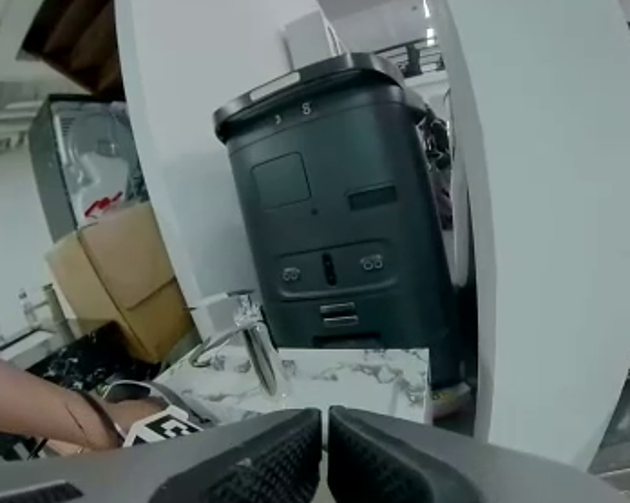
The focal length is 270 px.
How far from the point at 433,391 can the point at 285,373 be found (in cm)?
61.1

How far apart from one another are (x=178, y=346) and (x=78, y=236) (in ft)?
1.575

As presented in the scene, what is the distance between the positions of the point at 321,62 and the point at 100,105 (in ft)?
5.374

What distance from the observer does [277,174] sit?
709mm

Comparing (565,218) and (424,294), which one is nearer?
(565,218)

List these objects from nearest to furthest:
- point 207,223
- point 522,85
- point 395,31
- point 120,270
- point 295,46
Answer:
point 522,85 < point 120,270 < point 207,223 < point 295,46 < point 395,31

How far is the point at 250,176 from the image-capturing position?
2.445 feet

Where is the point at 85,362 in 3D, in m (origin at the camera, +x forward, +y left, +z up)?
(0.619, 0.665, -0.311)

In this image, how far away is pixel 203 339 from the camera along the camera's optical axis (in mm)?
920

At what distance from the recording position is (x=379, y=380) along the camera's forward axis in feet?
1.184

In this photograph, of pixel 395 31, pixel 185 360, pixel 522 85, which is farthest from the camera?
pixel 395 31

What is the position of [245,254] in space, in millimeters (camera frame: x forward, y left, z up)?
(1048, 272, -9)

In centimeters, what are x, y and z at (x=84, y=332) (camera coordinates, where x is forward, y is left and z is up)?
(68.0, 71.6, -23.8)

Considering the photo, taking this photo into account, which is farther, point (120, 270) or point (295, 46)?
point (295, 46)

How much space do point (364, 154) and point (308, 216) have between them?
20.8 cm

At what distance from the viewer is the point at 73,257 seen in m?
0.678

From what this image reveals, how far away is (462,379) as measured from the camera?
0.754 metres

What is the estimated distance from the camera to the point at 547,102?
212 mm

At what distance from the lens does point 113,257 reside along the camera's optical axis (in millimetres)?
691

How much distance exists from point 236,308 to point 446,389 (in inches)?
29.12

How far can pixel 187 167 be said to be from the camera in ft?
2.781

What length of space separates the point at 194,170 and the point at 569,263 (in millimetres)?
982

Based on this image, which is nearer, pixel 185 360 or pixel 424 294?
pixel 185 360
